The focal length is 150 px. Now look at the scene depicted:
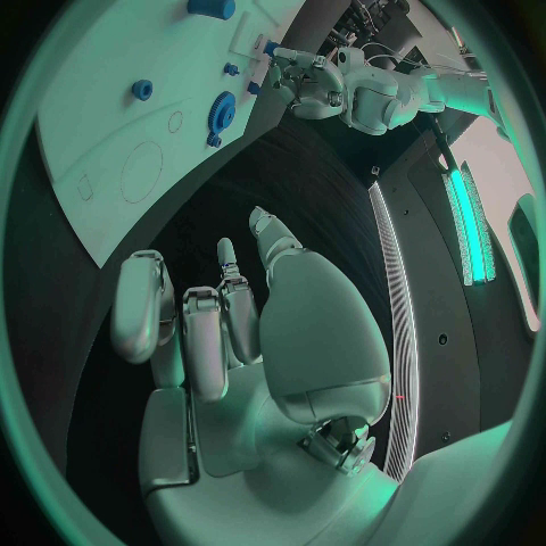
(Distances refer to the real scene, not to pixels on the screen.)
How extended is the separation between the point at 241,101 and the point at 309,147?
174.2 cm

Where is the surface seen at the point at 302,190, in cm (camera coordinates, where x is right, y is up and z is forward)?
(25.5, 51.0, 110.3)

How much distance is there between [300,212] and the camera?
3.258 feet

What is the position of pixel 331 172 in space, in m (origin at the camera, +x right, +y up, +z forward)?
(0.760, 0.978, 1.620)

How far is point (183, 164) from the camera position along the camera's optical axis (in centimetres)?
19.8

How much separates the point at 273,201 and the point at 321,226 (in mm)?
398

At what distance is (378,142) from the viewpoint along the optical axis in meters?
1.846

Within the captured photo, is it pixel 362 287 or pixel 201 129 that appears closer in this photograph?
pixel 201 129

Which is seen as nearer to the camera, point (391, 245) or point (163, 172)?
point (163, 172)

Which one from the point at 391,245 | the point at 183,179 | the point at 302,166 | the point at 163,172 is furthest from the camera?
the point at 391,245

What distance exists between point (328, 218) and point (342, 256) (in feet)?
0.894

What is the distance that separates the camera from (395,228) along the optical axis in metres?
1.580

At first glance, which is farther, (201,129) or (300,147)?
(300,147)

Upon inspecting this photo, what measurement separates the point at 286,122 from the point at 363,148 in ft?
4.836

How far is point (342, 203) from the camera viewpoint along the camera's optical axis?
4.730 feet

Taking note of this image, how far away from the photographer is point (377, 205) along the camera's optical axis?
2.062 meters

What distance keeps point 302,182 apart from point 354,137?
1.851m

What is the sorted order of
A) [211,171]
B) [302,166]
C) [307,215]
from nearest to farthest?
[211,171], [307,215], [302,166]

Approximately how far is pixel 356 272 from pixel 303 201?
0.615 metres

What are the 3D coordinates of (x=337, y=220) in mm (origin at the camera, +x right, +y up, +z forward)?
(595, 369, 1229)

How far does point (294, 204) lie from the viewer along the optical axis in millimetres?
987

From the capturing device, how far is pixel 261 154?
3.348 ft

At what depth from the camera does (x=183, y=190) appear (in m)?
0.253
